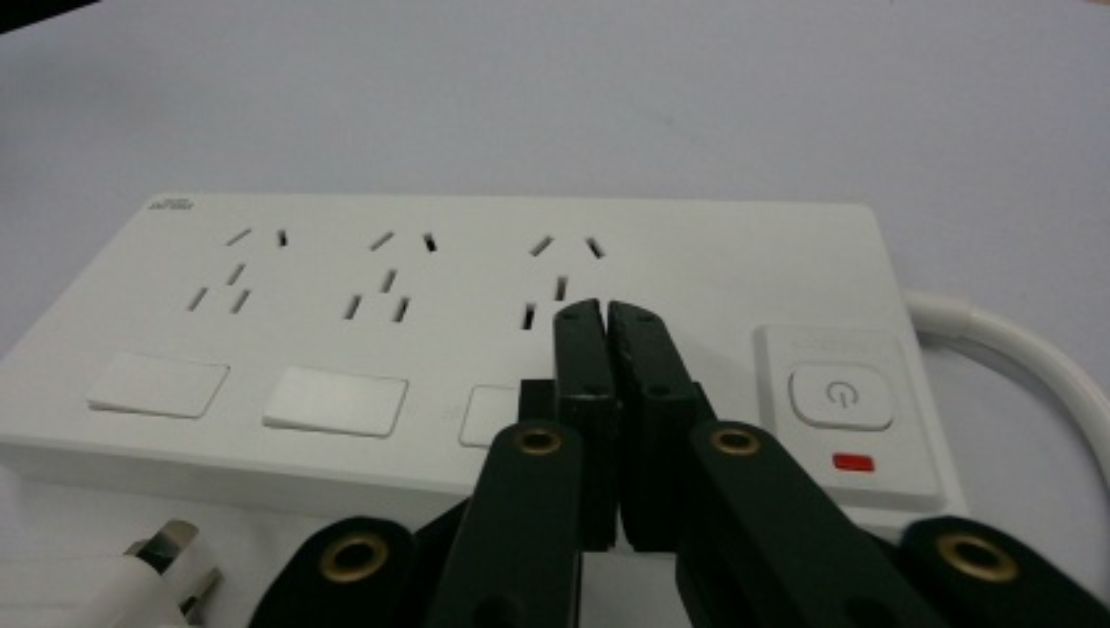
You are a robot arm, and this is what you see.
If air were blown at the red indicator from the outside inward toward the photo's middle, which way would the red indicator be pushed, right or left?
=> left
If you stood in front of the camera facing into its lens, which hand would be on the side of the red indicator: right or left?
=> left
